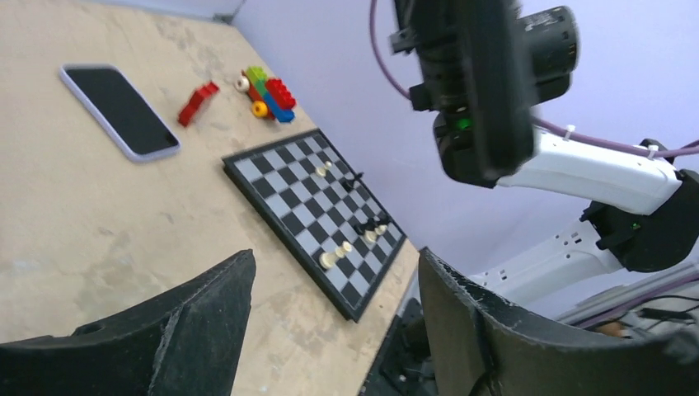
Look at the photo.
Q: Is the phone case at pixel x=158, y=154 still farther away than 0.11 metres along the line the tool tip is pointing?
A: Yes
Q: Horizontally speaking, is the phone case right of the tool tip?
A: No
